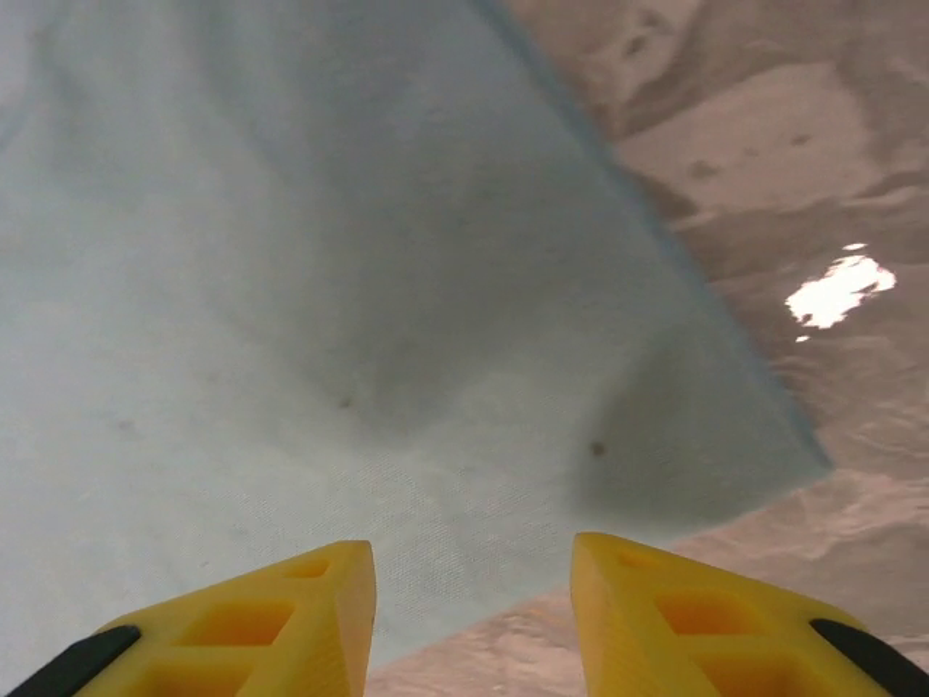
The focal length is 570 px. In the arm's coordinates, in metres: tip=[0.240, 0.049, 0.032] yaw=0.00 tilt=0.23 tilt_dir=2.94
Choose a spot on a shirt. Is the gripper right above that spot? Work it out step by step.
Shirt: pixel (291, 321)
Spot straight below the gripper: (497, 483)
Error right in the image ≈ -0.039 m
Error up in the image ≈ 0.032 m
Image right, in the arm's axes = (cos(yaw), sin(yaw)) = (cos(0.00), sin(0.00)) = (1.000, 0.000)
Image up, in the arm's axes = (-sin(yaw), cos(yaw)) = (0.000, 1.000)
Move = error right · image right + error up · image up = -0.039 · (1.000, 0.000) + 0.032 · (0.000, 1.000) = (-0.039, 0.032) m
New position = tip + move = (0.240, 0.049) + (-0.039, 0.032) = (0.201, 0.081) m
Distance to move = √((-0.039)² + 0.032²) = 0.050 m
Lined up (within 0.02 m)? 0.050 ≥ 0.02, so no
